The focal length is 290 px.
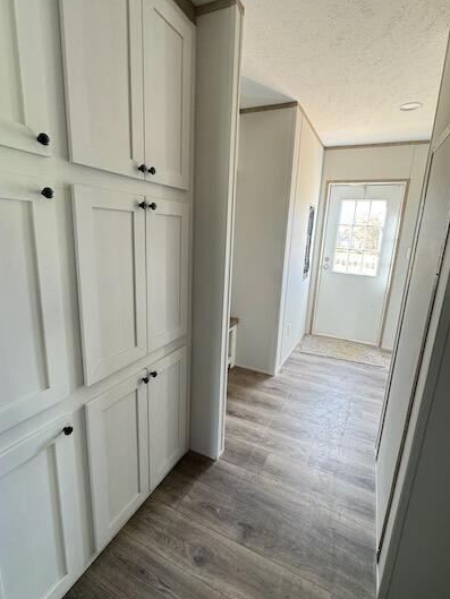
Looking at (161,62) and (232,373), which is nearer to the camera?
(161,62)

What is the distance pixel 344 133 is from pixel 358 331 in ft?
7.69

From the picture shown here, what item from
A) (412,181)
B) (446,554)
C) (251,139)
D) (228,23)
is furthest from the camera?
(412,181)

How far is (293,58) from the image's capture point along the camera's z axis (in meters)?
1.71

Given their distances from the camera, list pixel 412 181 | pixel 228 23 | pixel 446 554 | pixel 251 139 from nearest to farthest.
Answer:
pixel 446 554
pixel 228 23
pixel 251 139
pixel 412 181

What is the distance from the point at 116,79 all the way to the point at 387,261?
345 centimetres

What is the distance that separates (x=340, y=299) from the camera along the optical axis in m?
3.86

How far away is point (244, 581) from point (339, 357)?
8.40 feet

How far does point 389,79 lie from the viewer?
1.87 meters

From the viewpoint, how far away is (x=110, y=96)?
0.99 metres

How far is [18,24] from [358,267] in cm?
372

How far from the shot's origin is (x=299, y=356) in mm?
3446

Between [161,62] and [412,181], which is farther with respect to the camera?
[412,181]

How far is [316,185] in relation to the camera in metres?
3.43

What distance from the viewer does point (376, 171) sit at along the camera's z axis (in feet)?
11.0

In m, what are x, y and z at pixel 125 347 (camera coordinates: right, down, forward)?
(-0.41, 0.20, 1.23)

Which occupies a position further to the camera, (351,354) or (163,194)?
(351,354)

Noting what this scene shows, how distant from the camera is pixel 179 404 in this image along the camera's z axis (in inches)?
68.2

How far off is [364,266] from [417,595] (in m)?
3.13

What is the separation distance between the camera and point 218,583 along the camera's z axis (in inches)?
49.1

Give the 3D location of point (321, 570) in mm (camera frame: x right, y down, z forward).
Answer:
(425, 1188, 1316)

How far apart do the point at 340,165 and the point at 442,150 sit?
247 cm

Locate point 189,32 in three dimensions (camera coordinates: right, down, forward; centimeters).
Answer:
(-16, -123, 133)
